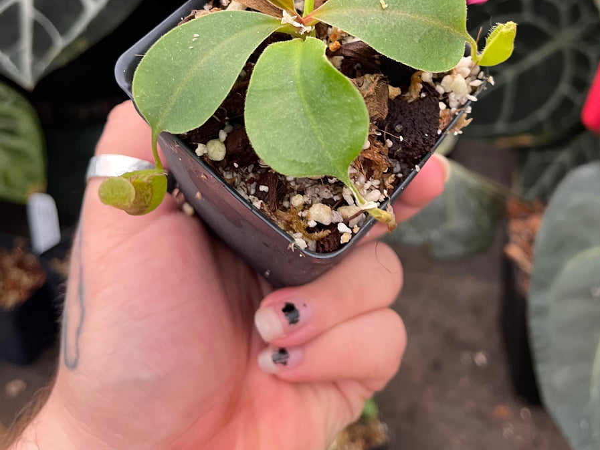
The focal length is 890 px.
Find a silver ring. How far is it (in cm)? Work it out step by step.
Location: (114, 165)
Edges: (86, 169), (152, 162)
Span in the image = √((152 - 86)² + (169 - 162)²) = 66 px
True span ≈ 2.4 cm
Distance from the camera = focal length · true span / span in the image = 890 · 2.4 / 66 = 32.4 cm
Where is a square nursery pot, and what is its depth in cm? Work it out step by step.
Location: (223, 196)
Edges: (185, 4), (284, 285)
Span in the image = √((284 - 185)² + (285 - 4)²) = 298 px
True span ≈ 8.5 cm
Distance from the camera = focal length · true span / span in the image = 890 · 8.5 / 298 = 25.4 cm
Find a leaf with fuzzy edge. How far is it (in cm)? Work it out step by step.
Location: (404, 17)
Edges: (328, 1), (465, 30)
Span in the image = √((465 - 328)² + (30 - 1)²) = 140 px
True span ≈ 3.4 cm
Distance from the camera = focal length · true span / span in the image = 890 · 3.4 / 140 = 21.6 cm
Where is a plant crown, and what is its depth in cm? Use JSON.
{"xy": [294, 67], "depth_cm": 20.9}
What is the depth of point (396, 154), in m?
0.239
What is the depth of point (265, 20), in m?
0.223
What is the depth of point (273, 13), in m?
0.227
